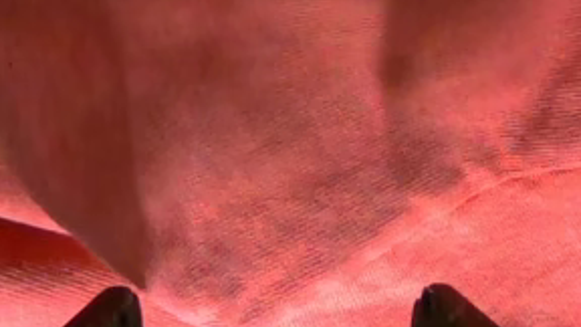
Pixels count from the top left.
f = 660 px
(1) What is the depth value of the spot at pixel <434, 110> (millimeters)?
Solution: Approximately 111 millimeters
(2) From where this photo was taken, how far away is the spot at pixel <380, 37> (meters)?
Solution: Approximately 0.106 meters
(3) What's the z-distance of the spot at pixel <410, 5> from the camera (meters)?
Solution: Approximately 0.105 meters
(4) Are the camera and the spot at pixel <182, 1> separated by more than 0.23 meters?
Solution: No
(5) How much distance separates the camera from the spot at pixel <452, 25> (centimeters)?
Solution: Approximately 10.7 centimeters
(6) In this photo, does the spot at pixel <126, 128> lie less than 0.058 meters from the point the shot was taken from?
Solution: No
